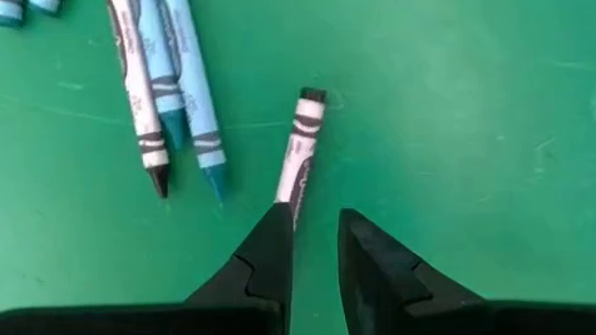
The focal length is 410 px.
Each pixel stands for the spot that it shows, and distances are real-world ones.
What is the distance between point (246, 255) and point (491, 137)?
0.303ft

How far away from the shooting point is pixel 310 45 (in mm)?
135

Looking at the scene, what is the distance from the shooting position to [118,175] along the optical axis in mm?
144

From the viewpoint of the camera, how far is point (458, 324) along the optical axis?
0.166 ft

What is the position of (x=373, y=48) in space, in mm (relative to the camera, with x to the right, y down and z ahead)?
(24, -39, 133)

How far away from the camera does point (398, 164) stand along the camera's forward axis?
0.133 m

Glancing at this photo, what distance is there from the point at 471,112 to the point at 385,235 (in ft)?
0.208

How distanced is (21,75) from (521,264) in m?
0.185

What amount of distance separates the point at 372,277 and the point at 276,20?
94 millimetres

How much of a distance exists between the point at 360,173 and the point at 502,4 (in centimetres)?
6.9

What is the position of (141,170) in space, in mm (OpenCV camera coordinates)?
(-56, 1, 143)

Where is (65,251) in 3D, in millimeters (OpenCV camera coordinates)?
(-87, 31, 148)

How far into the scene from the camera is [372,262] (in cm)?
7.7

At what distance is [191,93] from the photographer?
5.23 inches

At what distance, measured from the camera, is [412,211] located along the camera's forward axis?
0.133 meters

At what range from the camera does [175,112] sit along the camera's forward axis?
136mm

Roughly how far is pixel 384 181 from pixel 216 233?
2.35 inches

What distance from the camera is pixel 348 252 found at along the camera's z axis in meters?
0.092
